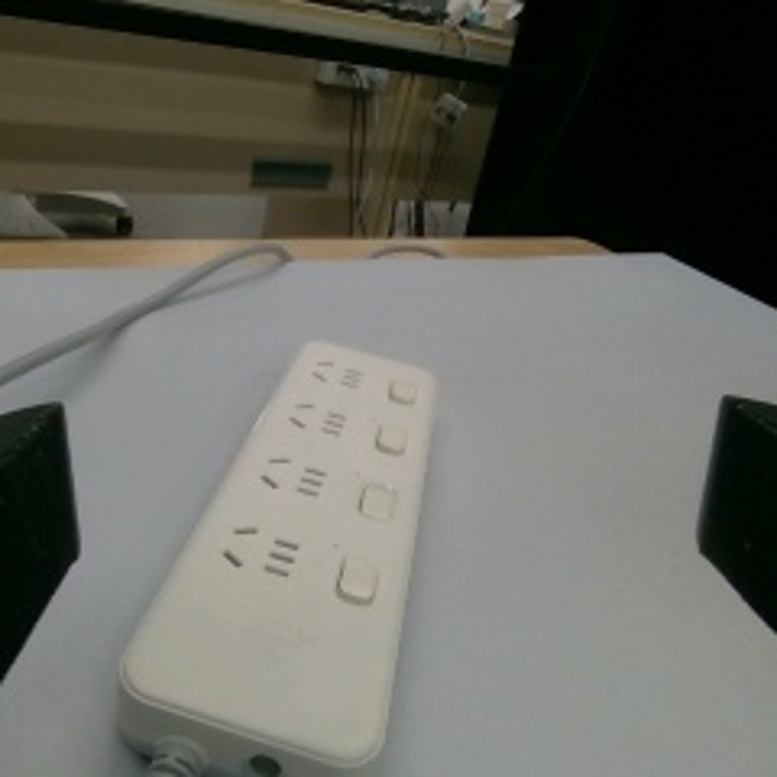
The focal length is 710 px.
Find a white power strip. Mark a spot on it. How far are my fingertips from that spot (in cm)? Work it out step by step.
Where the fingertips would meet: at (374, 435), depth ≈ 11.4 cm
White power strip: at (263, 649), depth ≈ 19.3 cm
Ahead = object depth − fingertip depth = 19.3 − 11.4 = 7.9 cm
Right of the fingertips ≈ -2.4 cm
Down from the fingertips ≈ 6.4 cm
Distance = √(ahead² + right² + down²) = √(7.9² + (-2.4)² + 6.4²) = 10.4 cm
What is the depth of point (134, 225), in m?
2.19
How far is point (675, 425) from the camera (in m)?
0.42
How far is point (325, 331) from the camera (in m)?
0.44
